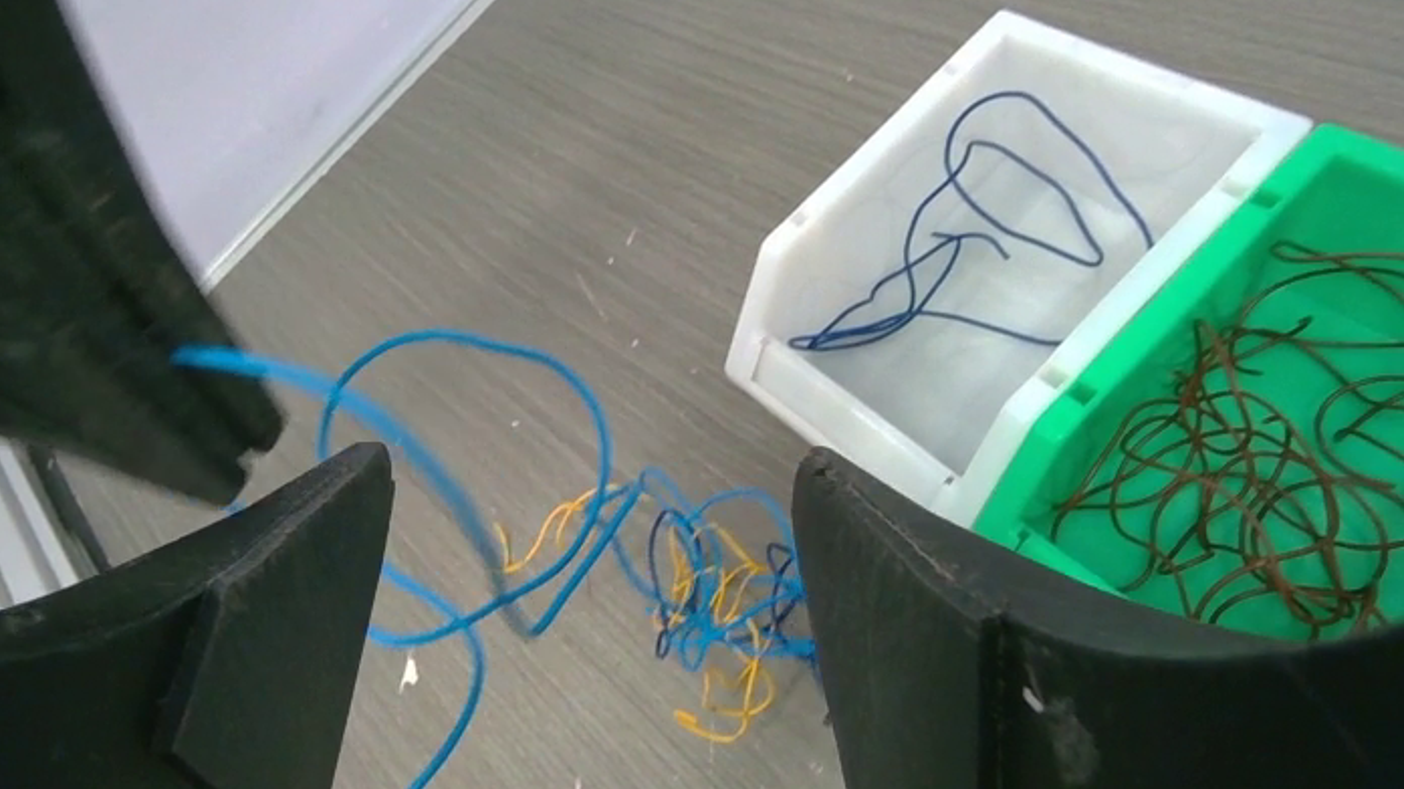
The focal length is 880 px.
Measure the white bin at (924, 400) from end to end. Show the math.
True size ≈ 18.5 cm
Edge pixels: (814, 442), (1142, 62)
Apparent size = √((1142 − 814)² + (442 − 62)²) = 502 px
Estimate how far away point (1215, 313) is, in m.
0.297
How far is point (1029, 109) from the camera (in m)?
0.354
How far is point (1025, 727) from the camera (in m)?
0.069
